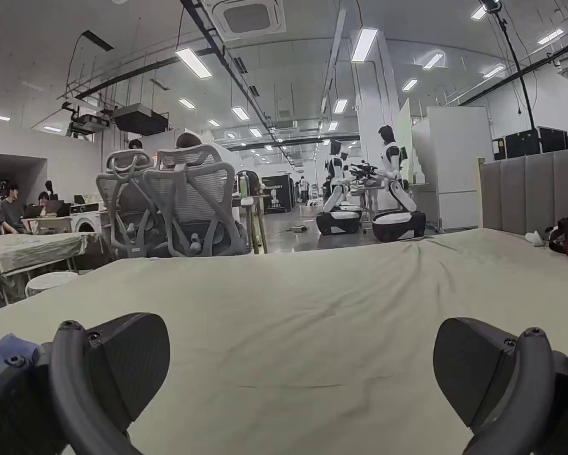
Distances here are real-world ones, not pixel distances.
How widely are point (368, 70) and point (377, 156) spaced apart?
2.408 metres

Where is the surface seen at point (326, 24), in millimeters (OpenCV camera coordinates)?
(964, -4953, 4435)

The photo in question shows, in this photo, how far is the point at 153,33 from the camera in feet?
12.882

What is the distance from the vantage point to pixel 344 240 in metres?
3.421

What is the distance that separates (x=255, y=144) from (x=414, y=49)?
5.953 metres

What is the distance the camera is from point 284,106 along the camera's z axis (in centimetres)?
793.0

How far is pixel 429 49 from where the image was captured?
4.998 metres

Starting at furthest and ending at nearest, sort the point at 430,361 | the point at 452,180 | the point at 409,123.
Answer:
the point at 409,123
the point at 452,180
the point at 430,361

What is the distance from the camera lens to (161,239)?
1.426 meters

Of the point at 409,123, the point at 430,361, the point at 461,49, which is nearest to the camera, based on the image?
the point at 430,361

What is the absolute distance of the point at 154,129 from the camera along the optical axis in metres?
6.490

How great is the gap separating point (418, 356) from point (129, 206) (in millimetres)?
1742

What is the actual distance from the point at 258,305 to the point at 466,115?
3.575 metres

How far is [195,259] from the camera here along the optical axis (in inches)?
43.11

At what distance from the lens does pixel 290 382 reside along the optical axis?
30.7 cm

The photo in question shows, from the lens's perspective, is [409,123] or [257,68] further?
[257,68]

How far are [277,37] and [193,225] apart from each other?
636.3 cm

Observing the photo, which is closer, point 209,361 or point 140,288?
point 209,361

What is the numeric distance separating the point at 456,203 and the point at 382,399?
10.876ft

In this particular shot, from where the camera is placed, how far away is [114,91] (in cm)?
545.1

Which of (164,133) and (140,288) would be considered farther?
(164,133)

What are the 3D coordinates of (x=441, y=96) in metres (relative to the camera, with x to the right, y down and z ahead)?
(5.292, -4.358, 6.176)

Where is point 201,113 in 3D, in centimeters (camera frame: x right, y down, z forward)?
(-296.1, -388.0, 751.5)
